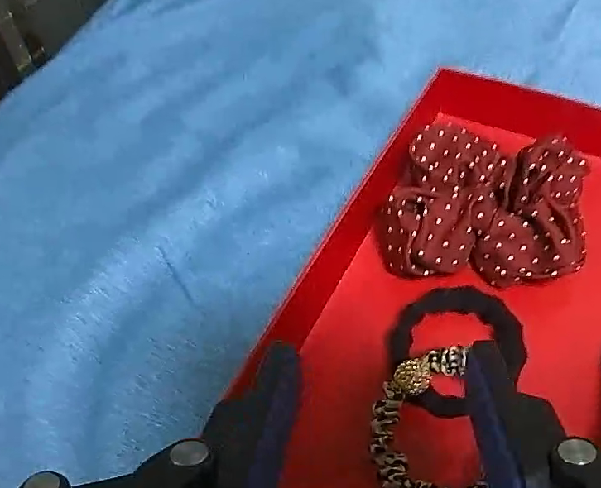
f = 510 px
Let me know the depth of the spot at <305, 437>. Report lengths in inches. 7.2 inches.
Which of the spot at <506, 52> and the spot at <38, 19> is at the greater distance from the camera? The spot at <38, 19>.
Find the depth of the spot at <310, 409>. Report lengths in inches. 7.5 inches.
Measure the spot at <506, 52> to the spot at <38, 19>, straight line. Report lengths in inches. 30.6 inches.
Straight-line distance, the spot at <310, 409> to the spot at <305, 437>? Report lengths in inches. 0.5 inches.
